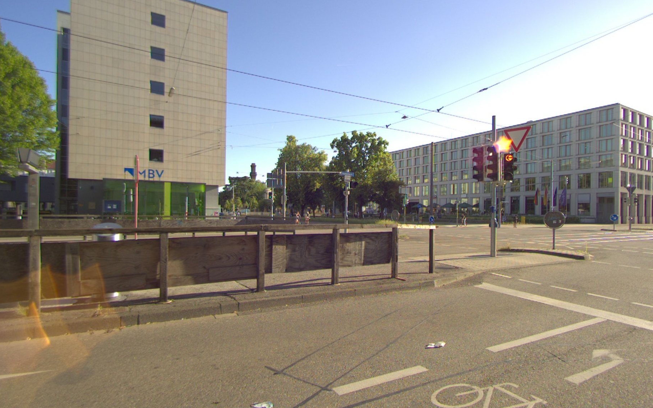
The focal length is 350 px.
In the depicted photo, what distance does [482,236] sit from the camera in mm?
20167

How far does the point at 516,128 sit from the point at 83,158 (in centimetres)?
3618

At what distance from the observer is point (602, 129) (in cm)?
7105

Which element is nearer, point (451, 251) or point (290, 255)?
point (290, 255)

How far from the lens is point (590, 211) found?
72092 millimetres

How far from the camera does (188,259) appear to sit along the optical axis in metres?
5.26

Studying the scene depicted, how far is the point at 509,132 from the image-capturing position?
1093 centimetres

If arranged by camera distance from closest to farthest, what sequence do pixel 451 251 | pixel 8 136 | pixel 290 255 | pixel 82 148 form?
pixel 290 255 → pixel 451 251 → pixel 8 136 → pixel 82 148

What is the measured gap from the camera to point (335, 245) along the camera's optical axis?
21.1 feet

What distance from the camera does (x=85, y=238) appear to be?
4.65 metres

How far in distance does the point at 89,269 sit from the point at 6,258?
836 millimetres

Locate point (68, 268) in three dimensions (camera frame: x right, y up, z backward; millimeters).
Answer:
(-3285, -784, -4547)

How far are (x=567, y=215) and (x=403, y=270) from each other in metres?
75.3

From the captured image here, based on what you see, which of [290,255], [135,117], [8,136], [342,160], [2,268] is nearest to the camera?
[2,268]

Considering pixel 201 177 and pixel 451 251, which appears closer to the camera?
pixel 451 251

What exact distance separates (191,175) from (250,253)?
1370 inches

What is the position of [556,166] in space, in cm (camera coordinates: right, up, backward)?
(5166, 805, -7848)

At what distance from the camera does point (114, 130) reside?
3441 cm

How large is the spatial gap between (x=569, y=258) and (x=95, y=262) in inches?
478

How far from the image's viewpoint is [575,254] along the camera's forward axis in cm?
1137

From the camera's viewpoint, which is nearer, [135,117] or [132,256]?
[132,256]

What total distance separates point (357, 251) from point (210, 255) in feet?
9.14

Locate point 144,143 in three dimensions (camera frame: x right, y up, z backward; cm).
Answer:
(-1814, 581, -3565)
